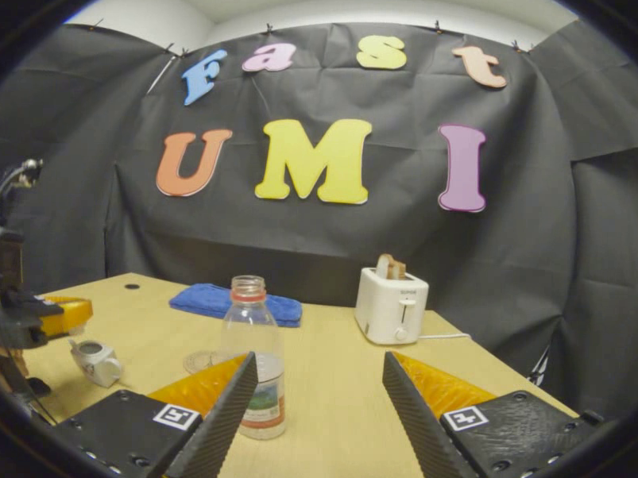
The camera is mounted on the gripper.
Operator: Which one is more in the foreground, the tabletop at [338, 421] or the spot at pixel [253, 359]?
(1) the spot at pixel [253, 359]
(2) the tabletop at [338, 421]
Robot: (1) the spot at pixel [253, 359]
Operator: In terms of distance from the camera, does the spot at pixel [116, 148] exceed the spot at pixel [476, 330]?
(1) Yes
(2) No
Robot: (1) Yes
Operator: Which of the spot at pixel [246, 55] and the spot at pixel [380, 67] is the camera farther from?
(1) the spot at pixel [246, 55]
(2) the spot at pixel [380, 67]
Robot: (1) the spot at pixel [246, 55]
